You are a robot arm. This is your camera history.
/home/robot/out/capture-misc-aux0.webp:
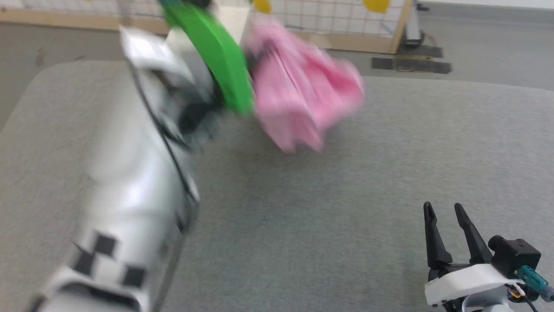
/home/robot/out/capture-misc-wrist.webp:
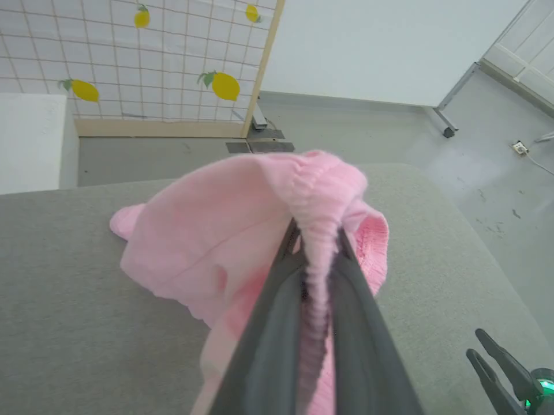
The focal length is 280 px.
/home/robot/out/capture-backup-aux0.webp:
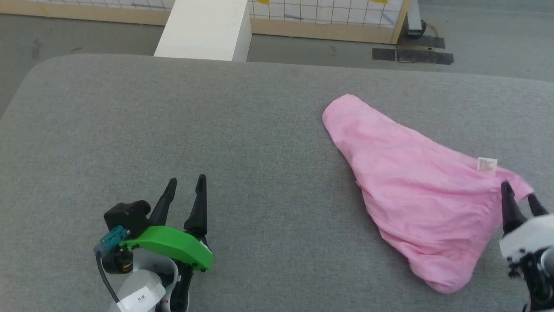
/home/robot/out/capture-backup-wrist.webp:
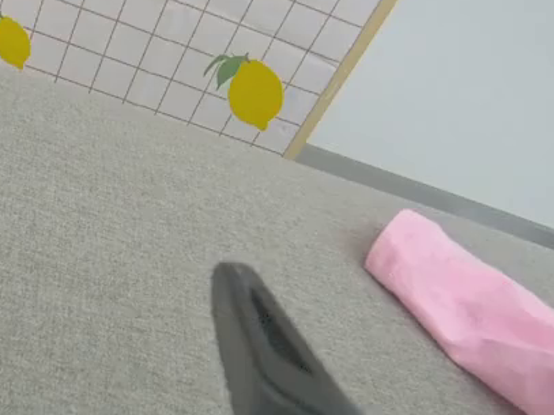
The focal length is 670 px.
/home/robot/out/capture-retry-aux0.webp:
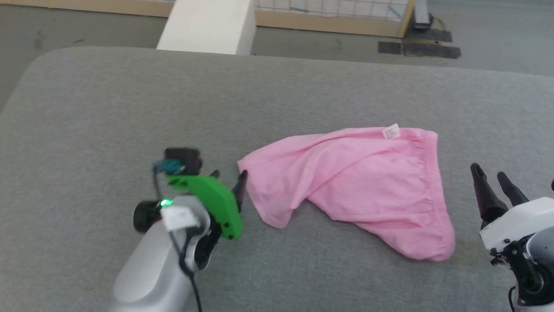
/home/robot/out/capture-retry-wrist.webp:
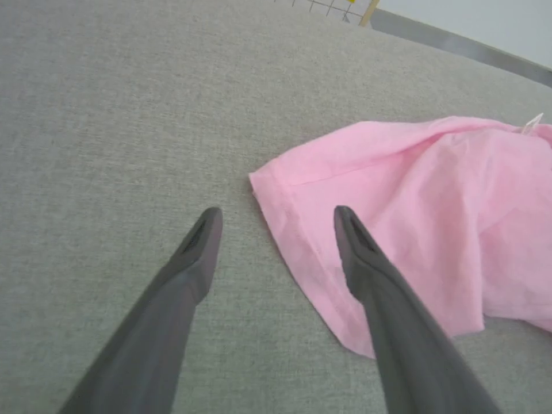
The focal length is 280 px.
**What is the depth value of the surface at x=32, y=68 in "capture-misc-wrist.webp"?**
0.586 metres

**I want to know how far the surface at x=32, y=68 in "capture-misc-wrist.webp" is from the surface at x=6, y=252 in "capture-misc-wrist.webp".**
0.512 metres

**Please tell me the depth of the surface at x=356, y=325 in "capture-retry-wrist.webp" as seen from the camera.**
0.153 metres

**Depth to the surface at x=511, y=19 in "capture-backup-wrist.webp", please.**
1.097 metres

